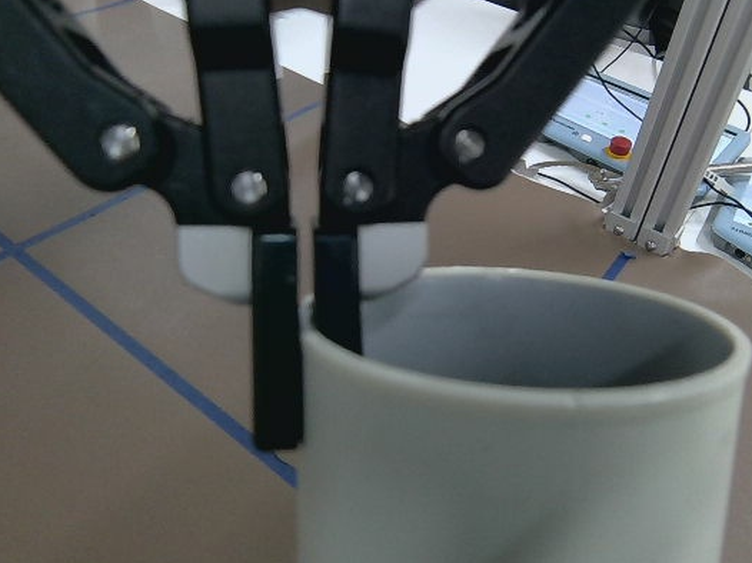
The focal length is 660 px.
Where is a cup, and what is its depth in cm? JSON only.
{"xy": [531, 425], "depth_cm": 9.7}
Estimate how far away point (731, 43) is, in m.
0.500
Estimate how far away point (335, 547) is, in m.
0.113
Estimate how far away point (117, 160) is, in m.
0.106
